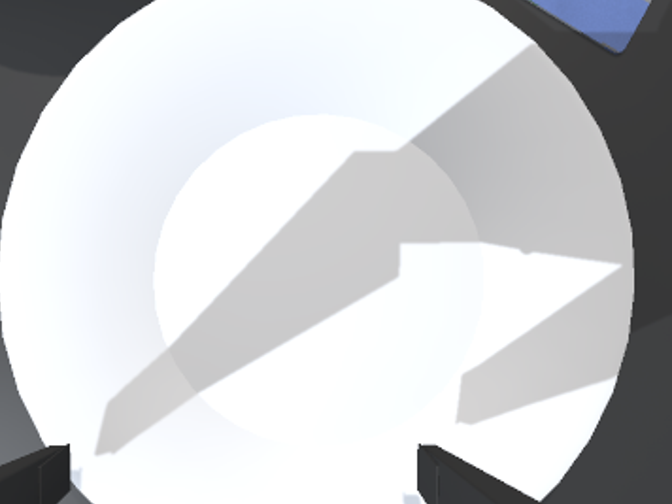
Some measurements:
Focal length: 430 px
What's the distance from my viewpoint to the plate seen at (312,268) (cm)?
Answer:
14.6 centimeters.
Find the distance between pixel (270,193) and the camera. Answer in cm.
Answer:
14.5 centimeters.
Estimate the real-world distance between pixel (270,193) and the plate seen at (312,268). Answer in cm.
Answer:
2.9 centimeters.
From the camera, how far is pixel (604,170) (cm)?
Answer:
15.2 centimeters.
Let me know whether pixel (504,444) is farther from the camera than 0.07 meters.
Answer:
Yes.
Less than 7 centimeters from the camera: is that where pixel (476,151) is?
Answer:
No.
